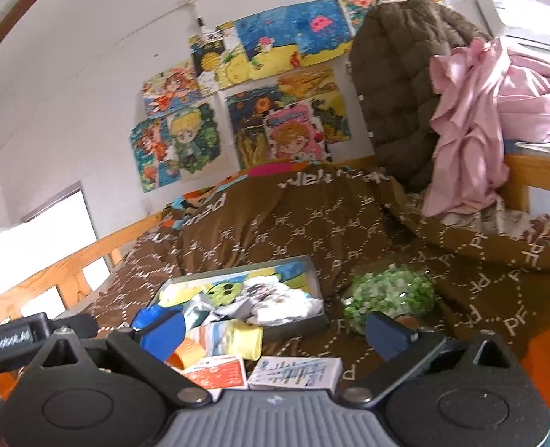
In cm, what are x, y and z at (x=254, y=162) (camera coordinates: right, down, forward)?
(-9.7, -28.6, 129.1)

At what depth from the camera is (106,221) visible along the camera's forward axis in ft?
4.918

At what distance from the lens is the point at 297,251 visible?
0.689 metres

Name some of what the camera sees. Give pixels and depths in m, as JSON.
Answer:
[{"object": "striped sock", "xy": [230, 340], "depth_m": 0.384}]

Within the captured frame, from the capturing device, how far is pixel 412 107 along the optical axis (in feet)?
2.388

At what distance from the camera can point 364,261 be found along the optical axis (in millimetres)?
542

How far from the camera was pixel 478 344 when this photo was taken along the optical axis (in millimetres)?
64

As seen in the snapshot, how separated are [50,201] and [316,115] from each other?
1856 mm

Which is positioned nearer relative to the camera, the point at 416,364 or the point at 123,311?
the point at 416,364

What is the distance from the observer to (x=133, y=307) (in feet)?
1.721

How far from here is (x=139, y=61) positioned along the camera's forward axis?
1.242 m

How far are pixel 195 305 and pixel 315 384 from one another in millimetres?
270

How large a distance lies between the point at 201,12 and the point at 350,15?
0.750 m

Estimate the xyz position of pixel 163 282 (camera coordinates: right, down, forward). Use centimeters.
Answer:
(-28.3, 14.6, 66.1)

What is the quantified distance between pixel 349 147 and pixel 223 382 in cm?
112.9

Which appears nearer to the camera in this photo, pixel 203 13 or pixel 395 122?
pixel 395 122

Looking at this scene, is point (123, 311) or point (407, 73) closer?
point (123, 311)

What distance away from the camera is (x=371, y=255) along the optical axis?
567 mm
